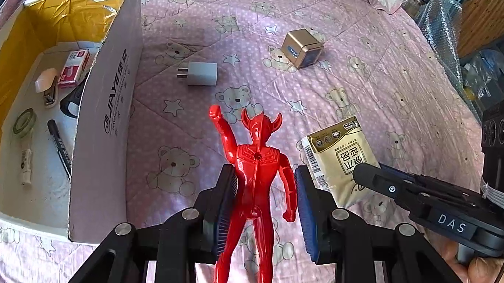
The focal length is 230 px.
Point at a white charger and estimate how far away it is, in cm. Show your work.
Pixel: (200, 73)
Edge pixels: (196, 86), (197, 61)
Size in pixels = √((197 − 196)² + (86 − 61)²) = 25 px
Actual size ≈ 3.5 cm
Depth = focal length × actual size ÷ size in pixels = 230 × 3.5 ÷ 25 = 32.2 cm
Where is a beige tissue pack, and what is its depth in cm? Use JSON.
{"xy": [340, 157], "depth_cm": 18.1}
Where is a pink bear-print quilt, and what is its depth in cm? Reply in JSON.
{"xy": [198, 3], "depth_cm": 40.8}
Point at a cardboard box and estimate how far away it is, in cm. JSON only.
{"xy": [107, 106], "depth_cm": 17.0}
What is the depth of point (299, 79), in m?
0.374
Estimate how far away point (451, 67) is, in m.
0.662
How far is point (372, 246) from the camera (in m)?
0.063
